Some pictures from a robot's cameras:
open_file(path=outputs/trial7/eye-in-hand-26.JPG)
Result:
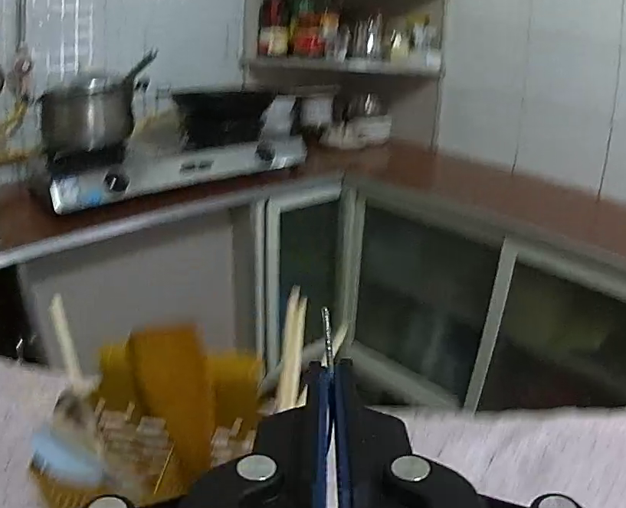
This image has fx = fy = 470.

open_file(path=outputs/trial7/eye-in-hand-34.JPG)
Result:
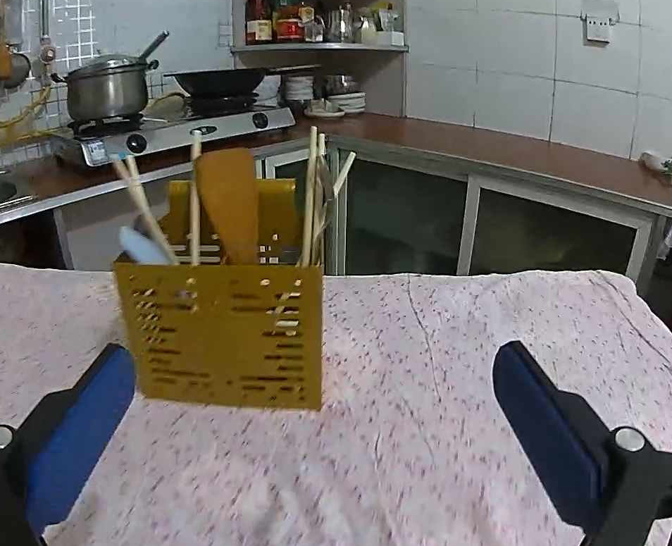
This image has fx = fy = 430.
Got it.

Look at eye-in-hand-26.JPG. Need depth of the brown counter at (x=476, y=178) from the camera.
around 1384 millimetres

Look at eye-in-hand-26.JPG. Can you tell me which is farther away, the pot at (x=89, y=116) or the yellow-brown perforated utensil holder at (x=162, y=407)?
the pot

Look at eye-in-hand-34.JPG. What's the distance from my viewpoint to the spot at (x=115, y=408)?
around 98 millimetres

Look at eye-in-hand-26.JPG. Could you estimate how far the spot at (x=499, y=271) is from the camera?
around 1064 millimetres

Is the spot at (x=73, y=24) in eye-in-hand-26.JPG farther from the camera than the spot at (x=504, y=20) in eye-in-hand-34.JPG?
nope

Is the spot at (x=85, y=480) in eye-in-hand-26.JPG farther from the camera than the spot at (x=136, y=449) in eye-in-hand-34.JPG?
nope

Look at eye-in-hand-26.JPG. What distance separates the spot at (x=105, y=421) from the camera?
around 290 millimetres

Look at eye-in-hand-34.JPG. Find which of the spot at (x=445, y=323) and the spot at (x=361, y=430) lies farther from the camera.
the spot at (x=445, y=323)

